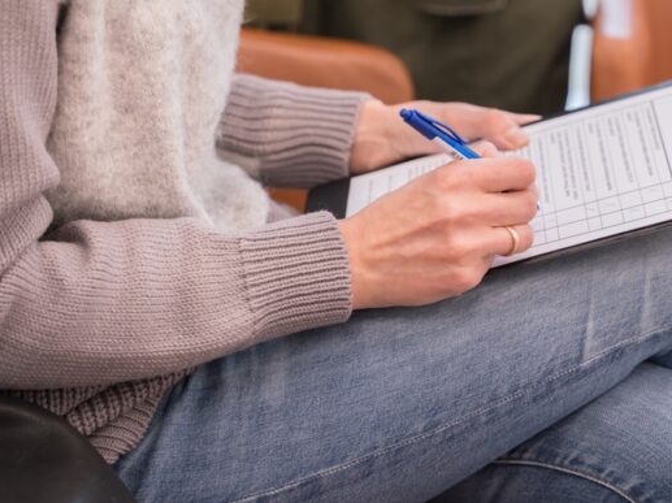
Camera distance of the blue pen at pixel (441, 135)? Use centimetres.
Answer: about 93.8 centimetres
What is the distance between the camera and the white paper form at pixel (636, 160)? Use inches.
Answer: about 38.5 inches
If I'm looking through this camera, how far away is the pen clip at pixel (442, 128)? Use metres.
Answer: about 0.953 metres
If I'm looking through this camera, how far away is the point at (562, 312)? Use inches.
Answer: about 37.4 inches
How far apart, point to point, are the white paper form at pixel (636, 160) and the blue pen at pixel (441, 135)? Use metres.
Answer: about 0.129 metres
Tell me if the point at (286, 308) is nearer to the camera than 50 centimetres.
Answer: no
